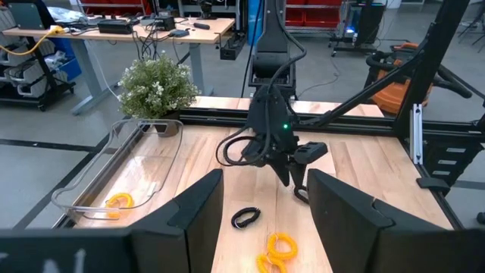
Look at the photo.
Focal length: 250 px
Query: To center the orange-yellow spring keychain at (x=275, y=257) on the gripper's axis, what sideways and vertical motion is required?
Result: Right by 4.1 cm, down by 27.4 cm.
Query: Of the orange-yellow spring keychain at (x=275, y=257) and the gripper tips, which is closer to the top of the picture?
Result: The gripper tips.
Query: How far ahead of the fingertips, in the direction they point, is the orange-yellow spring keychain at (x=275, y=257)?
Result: 22.4 cm.
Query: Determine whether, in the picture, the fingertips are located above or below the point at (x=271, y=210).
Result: Above.
